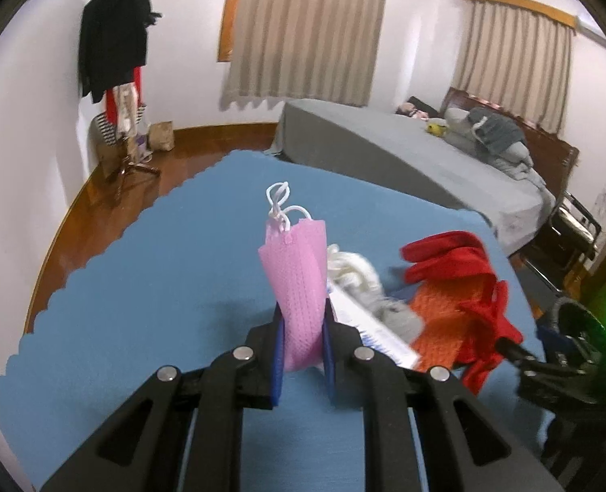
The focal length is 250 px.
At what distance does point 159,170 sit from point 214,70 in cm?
107.5

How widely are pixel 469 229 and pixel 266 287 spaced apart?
0.398m

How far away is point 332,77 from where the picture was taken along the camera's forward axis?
211.5cm

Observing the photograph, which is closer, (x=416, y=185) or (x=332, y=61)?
(x=416, y=185)

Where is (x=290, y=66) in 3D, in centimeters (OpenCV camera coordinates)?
(-12.2, -168.8, 188.4)

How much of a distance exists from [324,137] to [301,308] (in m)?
1.464

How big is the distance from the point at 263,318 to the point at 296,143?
5.670ft

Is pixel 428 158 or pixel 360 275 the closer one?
pixel 360 275

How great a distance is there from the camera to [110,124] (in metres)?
1.005

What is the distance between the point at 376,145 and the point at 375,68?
6.800 ft

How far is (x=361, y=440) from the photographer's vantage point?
5.37 inches

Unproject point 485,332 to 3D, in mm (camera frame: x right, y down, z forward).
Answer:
(168, 79, 172)

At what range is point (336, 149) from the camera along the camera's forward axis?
4.323 ft

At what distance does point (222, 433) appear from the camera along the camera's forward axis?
0.144 ft

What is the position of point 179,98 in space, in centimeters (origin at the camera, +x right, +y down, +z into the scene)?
(-110.6, -131.5, 172.4)

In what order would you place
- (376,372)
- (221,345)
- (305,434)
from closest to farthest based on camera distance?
1. (376,372)
2. (305,434)
3. (221,345)

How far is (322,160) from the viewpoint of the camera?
1.454m

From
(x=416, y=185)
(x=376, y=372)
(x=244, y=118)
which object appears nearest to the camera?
(x=376, y=372)

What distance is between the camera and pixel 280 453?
12.5cm

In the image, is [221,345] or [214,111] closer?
[221,345]

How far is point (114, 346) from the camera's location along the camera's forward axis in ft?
0.525

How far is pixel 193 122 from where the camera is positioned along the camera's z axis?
6.345 ft

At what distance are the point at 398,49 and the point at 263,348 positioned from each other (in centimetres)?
339.6
